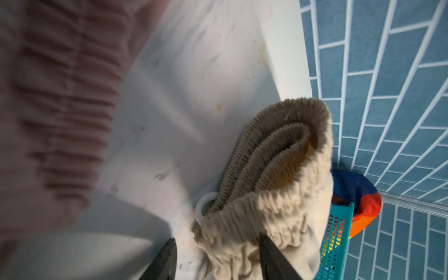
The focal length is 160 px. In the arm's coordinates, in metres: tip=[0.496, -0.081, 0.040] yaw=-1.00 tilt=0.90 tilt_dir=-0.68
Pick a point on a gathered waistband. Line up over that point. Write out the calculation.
Gathered waistband: at (286, 150)
Going straight down, the gripper lands at: (217, 242)
Error right in the image ≈ 0.048 m
Error up in the image ≈ 0.047 m
Image right, in the arm's axes = (cos(yaw), sin(yaw)) = (cos(-1.00), sin(-1.00)) = (0.540, -0.841)
Image up, in the arm's axes = (-sin(yaw), cos(yaw)) = (0.841, 0.540)
Move = error right * image right + error up * image up = 0.048 * (0.540, -0.841) + 0.047 * (0.841, 0.540) = (0.065, -0.015) m
Goal = tip + move = (0.496, -0.081) + (0.065, -0.015) = (0.561, -0.096) m
Distance to move = sqrt(0.065^2 + (-0.015)^2) = 0.067 m
Lined up before moving (within 0.02 m)? 0.067 >= 0.02, so no
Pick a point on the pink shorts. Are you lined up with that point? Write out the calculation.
Pink shorts: at (60, 96)
Going straight down, the gripper lands at: (217, 242)
Error right in the image ≈ -0.053 m
Error up in the image ≈ 0.076 m
Image right, in the arm's axes = (cos(yaw), sin(yaw)) = (cos(-1.00), sin(-1.00)) = (0.540, -0.841)
Image up, in the arm's axes = (-sin(yaw), cos(yaw)) = (0.841, 0.540)
Move = error right * image right + error up * image up = -0.053 * (0.540, -0.841) + 0.076 * (0.841, 0.540) = (0.035, 0.086) m
Goal = tip + move = (0.496, -0.081) + (0.035, 0.086) = (0.531, 0.005) m
Distance to move = sqrt(0.035^2 + 0.086^2) = 0.093 m
Lined up (within 0.02 m)? 0.093 >= 0.02, so no
